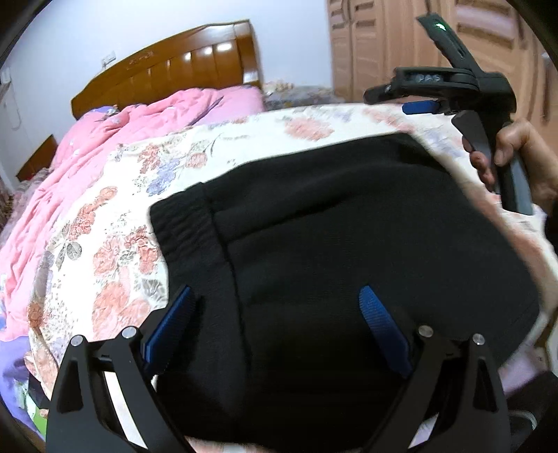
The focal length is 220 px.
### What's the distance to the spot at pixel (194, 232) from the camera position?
13.3 centimetres.

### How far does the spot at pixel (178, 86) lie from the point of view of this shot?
122.0 centimetres.

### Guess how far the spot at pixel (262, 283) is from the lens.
11.9 centimetres.

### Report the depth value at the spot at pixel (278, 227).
14.0 centimetres.

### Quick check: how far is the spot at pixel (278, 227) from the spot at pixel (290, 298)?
4.7 centimetres.

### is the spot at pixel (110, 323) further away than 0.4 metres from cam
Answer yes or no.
No.

